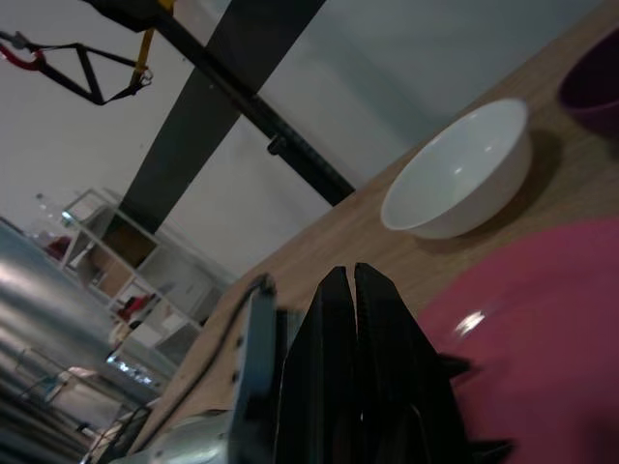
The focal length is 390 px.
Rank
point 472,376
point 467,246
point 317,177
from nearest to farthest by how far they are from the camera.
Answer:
point 472,376 → point 467,246 → point 317,177

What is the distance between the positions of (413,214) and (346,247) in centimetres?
15.9

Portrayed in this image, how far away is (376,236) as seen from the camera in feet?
1.53

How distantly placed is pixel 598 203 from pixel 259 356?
223 millimetres

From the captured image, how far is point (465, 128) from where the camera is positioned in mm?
359

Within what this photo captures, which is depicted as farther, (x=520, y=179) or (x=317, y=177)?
(x=317, y=177)

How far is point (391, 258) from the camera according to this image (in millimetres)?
398

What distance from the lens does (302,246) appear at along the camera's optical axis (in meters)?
0.67

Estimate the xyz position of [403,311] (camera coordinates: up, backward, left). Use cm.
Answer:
(-1.8, -8.0, -2.0)

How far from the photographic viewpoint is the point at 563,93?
237 mm

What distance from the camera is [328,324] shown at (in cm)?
7.5

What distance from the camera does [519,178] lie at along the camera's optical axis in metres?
0.28

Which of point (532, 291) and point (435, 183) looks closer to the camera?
point (532, 291)

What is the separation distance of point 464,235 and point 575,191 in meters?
0.09

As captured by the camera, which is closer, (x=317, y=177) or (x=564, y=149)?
(x=564, y=149)

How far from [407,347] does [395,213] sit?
1.043ft

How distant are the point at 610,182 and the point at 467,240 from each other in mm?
103

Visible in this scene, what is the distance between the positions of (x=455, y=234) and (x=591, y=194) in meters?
0.09

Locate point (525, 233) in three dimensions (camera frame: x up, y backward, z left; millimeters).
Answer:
(-6, -271, -153)

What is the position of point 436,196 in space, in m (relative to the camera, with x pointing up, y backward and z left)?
(0.027, -0.376, -0.125)

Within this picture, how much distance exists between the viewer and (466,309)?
9.96 inches

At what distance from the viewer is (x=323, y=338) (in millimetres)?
71

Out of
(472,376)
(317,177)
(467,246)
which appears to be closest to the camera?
(472,376)
